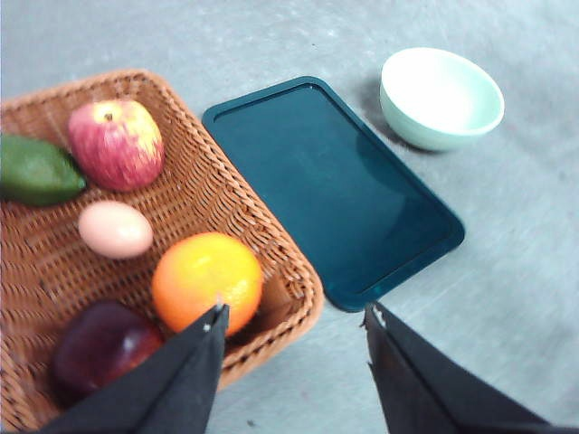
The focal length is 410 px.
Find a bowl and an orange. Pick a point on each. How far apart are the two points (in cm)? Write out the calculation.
Bowl: at (441, 103), depth ≈ 53.4 cm
Orange: at (208, 270), depth ≈ 27.7 cm
Gap across the image ≈ 30.4 cm
Depth gap = 53.4 - 27.7 = 25.7 cm
Straight-line distance = sqrt(gap across the image^2 + depth gap^2) = sqrt(30.4^2 + 25.7^2) = 39.8 cm
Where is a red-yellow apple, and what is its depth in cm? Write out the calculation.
Location: (115, 136)
Opposite edges: (108, 100), (125, 190)
Size in the image = sqrt((125 - 108)^2 + (190 - 100)^2) = 92 px
True size ≈ 7.6 cm
Distance from the camera = focal length * true size / size in the image = 410 * 7.6 / 92 = 33.9 cm
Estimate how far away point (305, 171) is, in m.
0.428
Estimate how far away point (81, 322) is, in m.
0.249
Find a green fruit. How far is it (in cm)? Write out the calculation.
Location: (41, 175)
Opposite edges: (37, 205), (45, 142)
Size in the image = sqrt((45 - 37)^2 + (205 - 142)^2) = 64 px
True size ≈ 5.1 cm
Distance from the camera = focal length * true size / size in the image = 410 * 5.1 / 64 = 32.7 cm
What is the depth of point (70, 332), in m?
0.247
